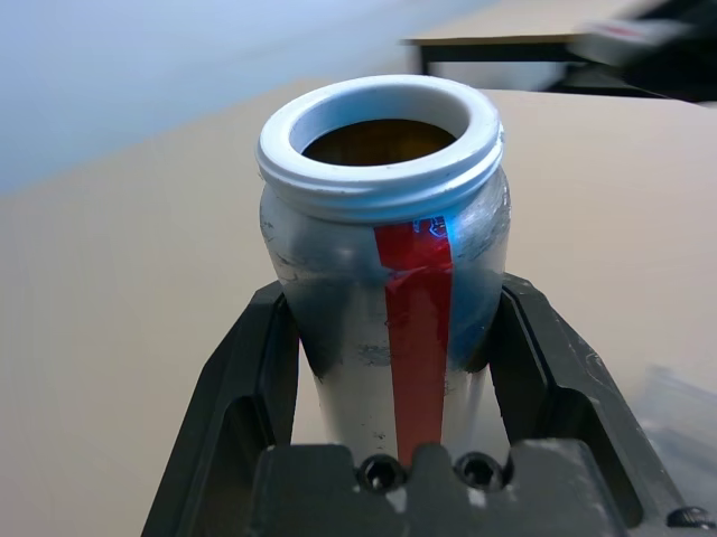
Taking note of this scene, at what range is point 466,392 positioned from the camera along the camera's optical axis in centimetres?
11.0

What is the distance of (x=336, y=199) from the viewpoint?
0.240ft

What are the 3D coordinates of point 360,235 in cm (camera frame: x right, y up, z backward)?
(0.0, 0.6, -7.7)

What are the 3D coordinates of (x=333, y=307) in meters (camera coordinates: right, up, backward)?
(-0.005, -0.007, -0.087)

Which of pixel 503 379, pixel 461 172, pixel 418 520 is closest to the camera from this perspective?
pixel 418 520

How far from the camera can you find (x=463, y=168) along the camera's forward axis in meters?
0.074

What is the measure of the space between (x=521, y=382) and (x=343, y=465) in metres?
0.047

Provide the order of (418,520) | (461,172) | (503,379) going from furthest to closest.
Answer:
(503,379)
(461,172)
(418,520)

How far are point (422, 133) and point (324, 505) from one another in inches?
3.02

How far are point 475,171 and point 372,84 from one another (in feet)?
0.116

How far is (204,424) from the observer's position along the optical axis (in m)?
0.074

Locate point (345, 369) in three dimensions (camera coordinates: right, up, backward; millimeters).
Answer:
(-3, -23, -100)

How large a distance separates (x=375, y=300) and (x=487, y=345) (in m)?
0.039

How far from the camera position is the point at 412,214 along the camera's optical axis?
0.246ft

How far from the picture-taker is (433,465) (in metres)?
0.060

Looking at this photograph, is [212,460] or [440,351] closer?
[212,460]

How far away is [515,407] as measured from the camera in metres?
0.094

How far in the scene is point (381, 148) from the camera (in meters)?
0.104

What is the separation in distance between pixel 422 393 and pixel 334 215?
5.0 centimetres

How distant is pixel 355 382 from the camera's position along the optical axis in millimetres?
102

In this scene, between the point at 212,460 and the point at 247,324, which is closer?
the point at 212,460

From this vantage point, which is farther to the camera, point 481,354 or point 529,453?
point 481,354
